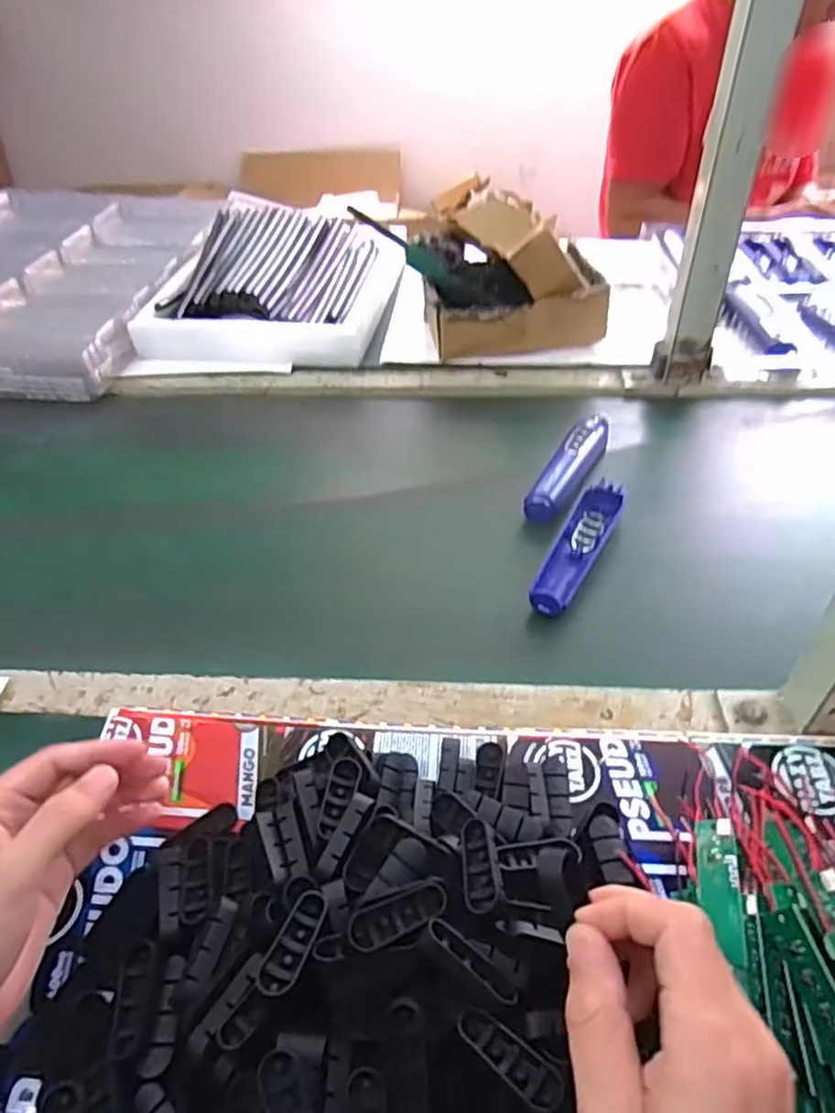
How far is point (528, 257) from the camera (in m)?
0.78
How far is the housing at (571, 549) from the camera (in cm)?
57.3
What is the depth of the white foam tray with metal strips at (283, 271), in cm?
93.3
